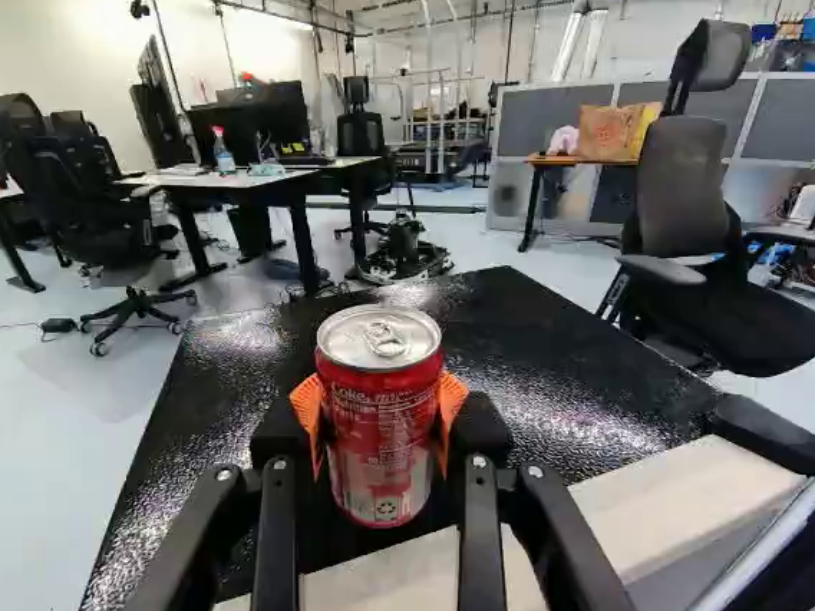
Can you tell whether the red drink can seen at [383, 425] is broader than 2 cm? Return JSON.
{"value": true}
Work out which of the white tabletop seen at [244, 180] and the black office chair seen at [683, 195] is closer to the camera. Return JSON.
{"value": "black office chair"}
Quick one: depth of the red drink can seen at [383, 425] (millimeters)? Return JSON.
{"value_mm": 147}
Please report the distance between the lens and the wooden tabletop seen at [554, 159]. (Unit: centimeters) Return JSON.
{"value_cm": 250}
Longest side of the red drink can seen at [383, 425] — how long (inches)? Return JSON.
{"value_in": 4}
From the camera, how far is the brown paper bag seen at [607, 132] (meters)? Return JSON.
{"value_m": 2.23}
